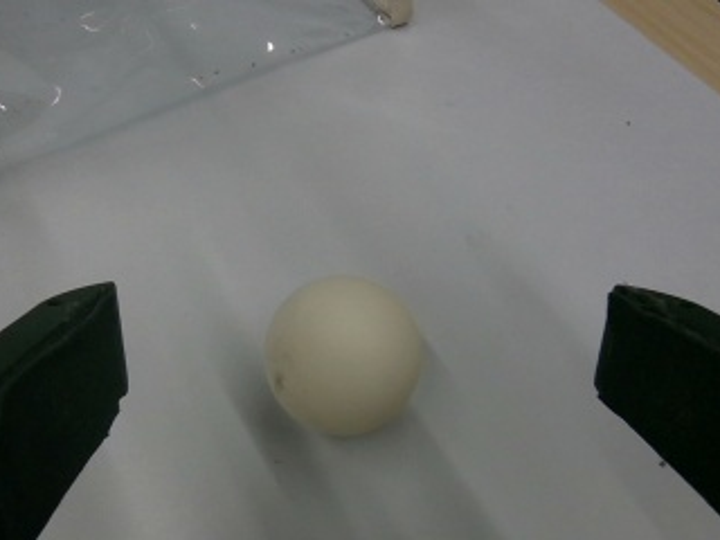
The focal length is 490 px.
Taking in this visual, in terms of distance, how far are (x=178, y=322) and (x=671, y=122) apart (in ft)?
0.676

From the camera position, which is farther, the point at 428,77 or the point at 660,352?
the point at 428,77

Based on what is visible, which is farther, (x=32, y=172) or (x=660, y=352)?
(x=32, y=172)

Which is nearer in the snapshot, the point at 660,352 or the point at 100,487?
the point at 660,352

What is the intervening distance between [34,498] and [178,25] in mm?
198

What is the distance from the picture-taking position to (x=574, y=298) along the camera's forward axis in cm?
16.4

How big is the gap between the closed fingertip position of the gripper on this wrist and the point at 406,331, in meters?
0.014

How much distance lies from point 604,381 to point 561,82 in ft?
0.528

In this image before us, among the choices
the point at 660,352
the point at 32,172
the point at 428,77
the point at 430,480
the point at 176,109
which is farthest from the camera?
the point at 428,77

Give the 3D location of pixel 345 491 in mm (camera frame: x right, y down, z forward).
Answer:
(-4, 58, 128)

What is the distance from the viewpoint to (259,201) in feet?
0.543

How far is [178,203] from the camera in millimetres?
161

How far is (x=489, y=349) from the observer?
0.152 metres

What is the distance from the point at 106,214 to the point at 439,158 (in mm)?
119

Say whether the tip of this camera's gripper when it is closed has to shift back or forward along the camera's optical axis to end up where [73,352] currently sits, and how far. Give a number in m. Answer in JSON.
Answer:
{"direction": "back", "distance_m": 0.045}

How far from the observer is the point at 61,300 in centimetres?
7.6

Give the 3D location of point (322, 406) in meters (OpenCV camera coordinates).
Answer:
(-0.009, 0.031, 0.110)

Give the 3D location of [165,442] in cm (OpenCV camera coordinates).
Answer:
(-5.2, 4.6, 12.7)

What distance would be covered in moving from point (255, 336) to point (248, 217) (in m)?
0.042

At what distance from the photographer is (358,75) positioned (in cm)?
20.0

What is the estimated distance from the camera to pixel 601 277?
169mm

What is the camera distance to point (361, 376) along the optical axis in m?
0.108

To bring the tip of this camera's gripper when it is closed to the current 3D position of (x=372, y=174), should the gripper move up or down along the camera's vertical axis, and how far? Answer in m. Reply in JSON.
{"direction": "up", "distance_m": 0.041}

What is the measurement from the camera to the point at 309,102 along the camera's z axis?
189 mm

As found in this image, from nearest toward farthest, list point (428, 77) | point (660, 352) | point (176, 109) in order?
point (660, 352), point (176, 109), point (428, 77)

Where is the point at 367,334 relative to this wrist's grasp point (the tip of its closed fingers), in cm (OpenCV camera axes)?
(0.2, 0.8, -0.4)

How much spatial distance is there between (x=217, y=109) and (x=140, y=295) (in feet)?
0.262
